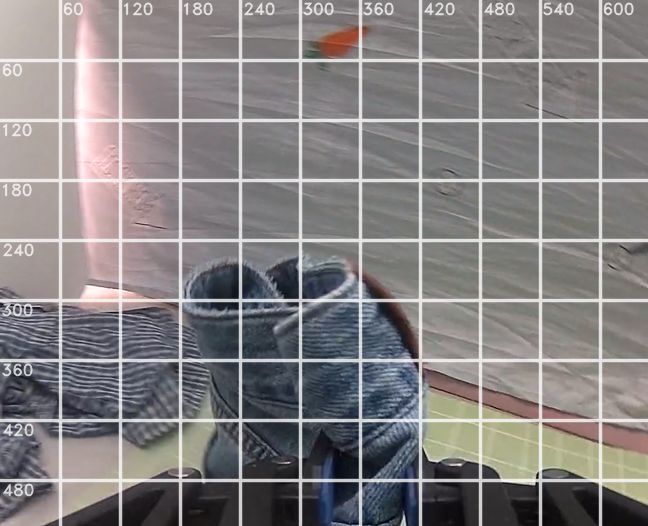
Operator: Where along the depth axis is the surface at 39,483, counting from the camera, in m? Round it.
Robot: 0.30
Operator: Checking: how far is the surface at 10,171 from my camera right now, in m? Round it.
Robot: 0.48
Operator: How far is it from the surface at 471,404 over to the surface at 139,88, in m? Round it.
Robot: 0.56
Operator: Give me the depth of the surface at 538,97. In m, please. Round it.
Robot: 0.38
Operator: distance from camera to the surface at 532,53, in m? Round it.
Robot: 0.37
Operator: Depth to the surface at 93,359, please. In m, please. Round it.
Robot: 0.44
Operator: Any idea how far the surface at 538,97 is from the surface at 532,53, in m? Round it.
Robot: 0.04
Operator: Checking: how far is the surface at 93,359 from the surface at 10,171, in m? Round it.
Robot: 0.26
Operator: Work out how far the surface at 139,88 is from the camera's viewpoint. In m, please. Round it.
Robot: 0.55
